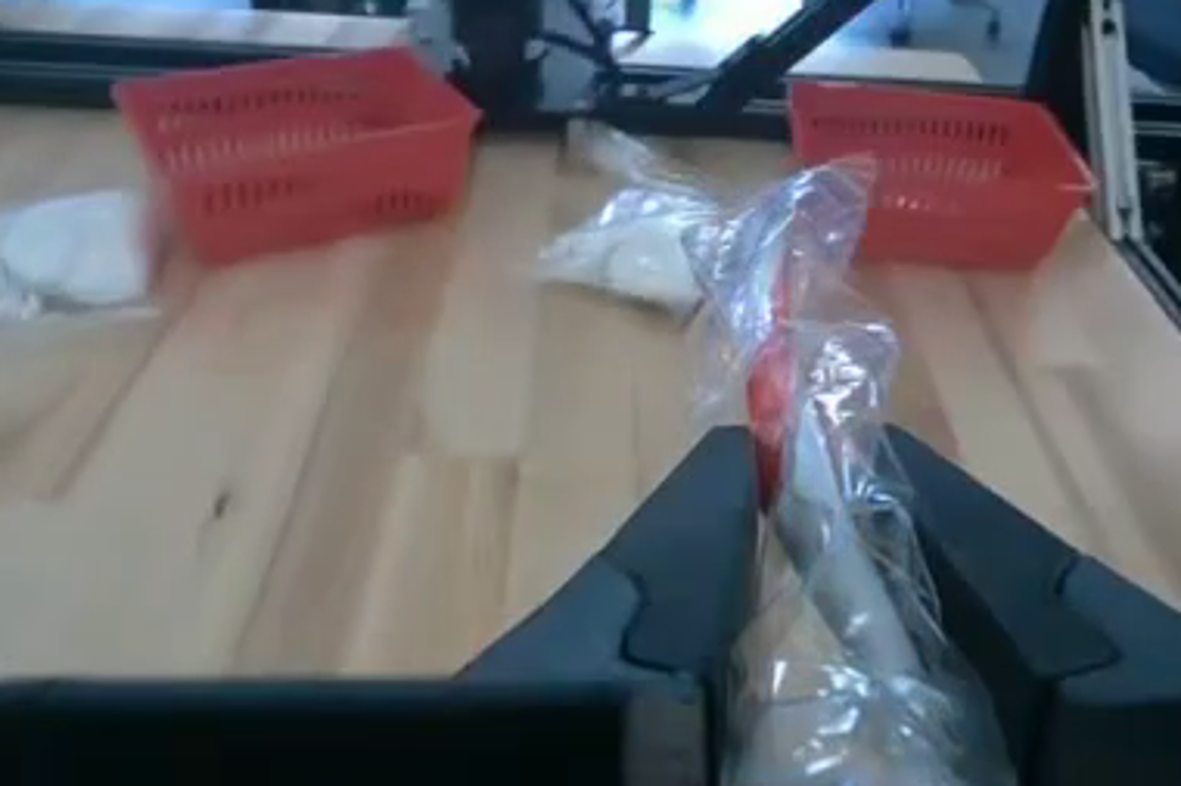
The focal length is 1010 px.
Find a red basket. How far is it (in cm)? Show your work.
Pixel: (306, 150)
Endpoints: (152, 175), (475, 125)
Span in pixels = sqrt((475 - 152)**2 + (175 - 125)**2) = 327 px
Real span ~ 14.8 cm
Depth = focal length * real span / span in pixels = 1010 * 14.8 / 327 = 45.7 cm
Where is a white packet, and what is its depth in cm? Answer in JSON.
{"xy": [51, 259], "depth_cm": 44.0}
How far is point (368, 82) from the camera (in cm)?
57.1
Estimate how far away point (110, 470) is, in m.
0.361
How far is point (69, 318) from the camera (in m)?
0.432
